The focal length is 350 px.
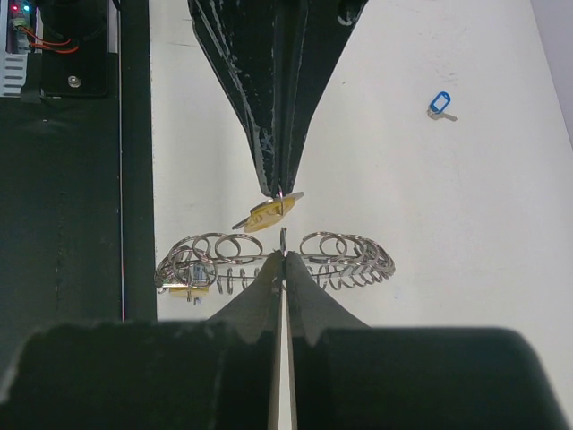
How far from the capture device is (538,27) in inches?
26.22

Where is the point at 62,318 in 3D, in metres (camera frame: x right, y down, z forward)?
(-0.235, 0.103, 0.361)

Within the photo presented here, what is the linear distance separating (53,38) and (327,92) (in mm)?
355

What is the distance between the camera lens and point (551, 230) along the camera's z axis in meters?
0.56

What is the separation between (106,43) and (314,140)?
0.29 meters

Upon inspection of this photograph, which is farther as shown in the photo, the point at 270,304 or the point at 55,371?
the point at 270,304

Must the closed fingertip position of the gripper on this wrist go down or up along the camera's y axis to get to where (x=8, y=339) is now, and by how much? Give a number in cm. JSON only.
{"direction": "down", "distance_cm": 10.2}

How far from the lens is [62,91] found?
1.336 ft

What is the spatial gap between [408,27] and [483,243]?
0.37 m

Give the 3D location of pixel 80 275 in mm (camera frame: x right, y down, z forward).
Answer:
(-224, 60, 375)

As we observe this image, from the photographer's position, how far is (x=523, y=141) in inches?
23.15

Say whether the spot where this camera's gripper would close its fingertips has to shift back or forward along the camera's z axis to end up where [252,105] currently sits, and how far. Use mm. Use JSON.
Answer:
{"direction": "back", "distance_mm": 31}

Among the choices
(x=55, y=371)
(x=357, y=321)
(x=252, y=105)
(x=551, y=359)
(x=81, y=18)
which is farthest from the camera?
(x=551, y=359)

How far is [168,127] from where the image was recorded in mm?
439

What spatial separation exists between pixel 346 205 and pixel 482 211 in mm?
228

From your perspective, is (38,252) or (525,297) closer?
(38,252)

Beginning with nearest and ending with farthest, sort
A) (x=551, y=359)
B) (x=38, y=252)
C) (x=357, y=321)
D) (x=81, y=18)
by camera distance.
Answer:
(x=357, y=321)
(x=38, y=252)
(x=81, y=18)
(x=551, y=359)

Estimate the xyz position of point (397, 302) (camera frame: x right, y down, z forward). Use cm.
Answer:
(14.6, 11.1, 46.6)

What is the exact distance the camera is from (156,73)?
0.45m

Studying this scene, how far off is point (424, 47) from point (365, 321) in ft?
1.50

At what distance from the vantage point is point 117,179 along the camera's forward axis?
40.7 cm

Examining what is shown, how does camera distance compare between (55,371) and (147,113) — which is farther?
(147,113)

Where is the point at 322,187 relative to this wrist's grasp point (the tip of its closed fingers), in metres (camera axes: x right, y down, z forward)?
(0.049, -0.061, 0.324)

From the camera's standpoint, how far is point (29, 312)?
354 millimetres

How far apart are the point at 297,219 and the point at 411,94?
0.934ft

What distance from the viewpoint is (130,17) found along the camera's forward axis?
0.46m

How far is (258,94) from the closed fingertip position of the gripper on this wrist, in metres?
0.07
